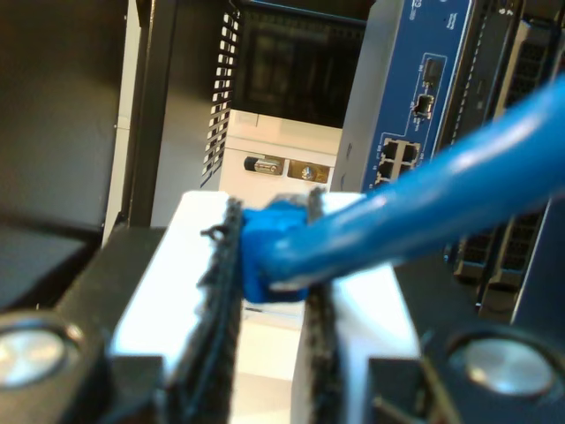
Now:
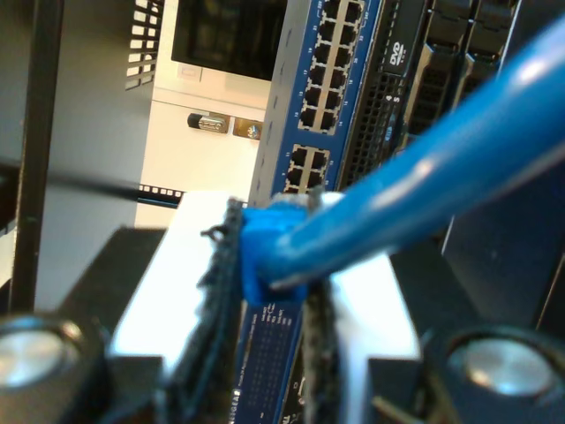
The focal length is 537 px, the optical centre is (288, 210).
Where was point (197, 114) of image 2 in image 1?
[253, 157]
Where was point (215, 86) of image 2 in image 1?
[271, 130]
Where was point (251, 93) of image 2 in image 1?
[305, 136]
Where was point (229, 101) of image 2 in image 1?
[283, 144]
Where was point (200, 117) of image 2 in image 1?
[256, 160]
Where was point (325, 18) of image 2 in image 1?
[384, 160]
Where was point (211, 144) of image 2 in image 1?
[266, 186]
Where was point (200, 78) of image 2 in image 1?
[257, 123]
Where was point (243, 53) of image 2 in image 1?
[297, 98]
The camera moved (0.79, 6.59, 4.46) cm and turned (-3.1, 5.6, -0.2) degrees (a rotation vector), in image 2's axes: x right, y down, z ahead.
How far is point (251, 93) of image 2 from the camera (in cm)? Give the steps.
In image 1: (305, 136)
Lens distortion: small
With the camera's turn undone = (305, 136) rotated by (3.1, -5.6, 0.2) degrees = (253, 106)
Shift in y = 106 - 93 = 13 px
Pixels from centre = 106 - 210 = -104 px
Depth = (focal length * move down - pixels from centre * move ahead) / shift = (537 * 6.59 - (-104) * 4.46) / 13 = (3538.83 - (-463.84)) / 13 = 4002.67 / 13 = 307.9 cm
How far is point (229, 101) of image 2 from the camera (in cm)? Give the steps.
In image 1: (283, 144)
Lens distortion: small
With the camera's turn undone = (283, 144) rotated by (3.1, -5.6, 0.2) degrees = (230, 114)
Shift in y = 114 - 101 = 13 px
Pixels from centre = 114 - 210 = -96 px
Depth = (focal length * move down - pixels from centre * move ahead) / shift = (537 * 6.59 - (-96) * 4.46) / 13 = (3538.83 - (-428.16)) / 13 = 3966.99 / 13 = 305.2 cm
